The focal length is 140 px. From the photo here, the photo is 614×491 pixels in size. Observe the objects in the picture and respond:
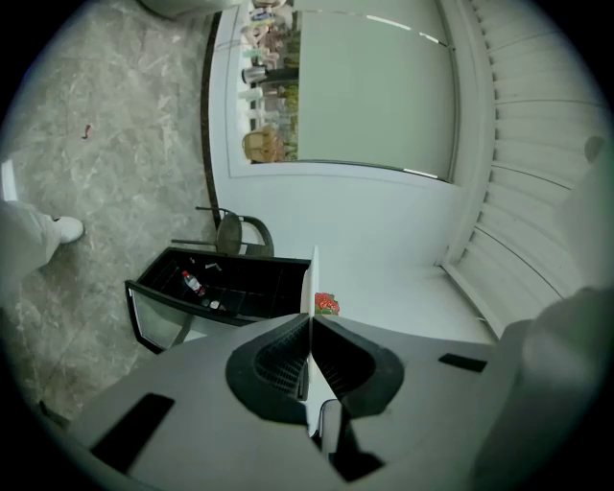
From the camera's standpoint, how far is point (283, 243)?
152.7 cm

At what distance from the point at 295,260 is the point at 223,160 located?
118.3cm

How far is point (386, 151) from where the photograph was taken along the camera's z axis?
116.2cm

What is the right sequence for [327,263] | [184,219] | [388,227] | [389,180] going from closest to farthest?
[184,219]
[389,180]
[388,227]
[327,263]

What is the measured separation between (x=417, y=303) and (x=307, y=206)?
4.931 feet

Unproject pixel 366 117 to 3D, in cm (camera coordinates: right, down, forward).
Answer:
(52.8, -118.3, 101.9)

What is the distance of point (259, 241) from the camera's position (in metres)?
1.459

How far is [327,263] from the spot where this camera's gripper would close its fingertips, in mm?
1551

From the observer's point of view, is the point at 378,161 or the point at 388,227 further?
the point at 388,227

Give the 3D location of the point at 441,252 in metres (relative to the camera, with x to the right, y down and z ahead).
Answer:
(1.769, 0.094, 1.521)

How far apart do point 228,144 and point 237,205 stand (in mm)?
590

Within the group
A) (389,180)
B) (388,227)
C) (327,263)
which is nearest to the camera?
(389,180)

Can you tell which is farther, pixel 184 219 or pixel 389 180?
pixel 389 180

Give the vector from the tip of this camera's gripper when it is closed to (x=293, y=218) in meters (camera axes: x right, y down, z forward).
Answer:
(-0.158, -0.322, 1.276)

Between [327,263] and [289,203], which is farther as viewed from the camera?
[327,263]

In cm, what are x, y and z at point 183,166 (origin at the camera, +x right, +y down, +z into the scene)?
(-105.1, -67.0, 90.1)

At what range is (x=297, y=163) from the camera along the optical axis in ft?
3.718

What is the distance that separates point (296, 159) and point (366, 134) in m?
0.705

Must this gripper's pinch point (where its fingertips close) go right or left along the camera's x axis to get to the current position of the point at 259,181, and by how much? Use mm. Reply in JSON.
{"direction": "left", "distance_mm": 456}

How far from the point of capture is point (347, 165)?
112.2 centimetres

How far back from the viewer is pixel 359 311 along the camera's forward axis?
3.924ft

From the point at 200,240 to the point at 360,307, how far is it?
5.452ft

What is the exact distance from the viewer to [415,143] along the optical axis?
1083 millimetres

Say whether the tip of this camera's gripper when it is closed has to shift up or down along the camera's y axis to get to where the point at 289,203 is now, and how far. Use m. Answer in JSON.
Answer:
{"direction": "up", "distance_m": 0.447}

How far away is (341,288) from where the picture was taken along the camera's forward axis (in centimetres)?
141.9

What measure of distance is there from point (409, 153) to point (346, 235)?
1.081 metres

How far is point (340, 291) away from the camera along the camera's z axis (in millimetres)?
1389
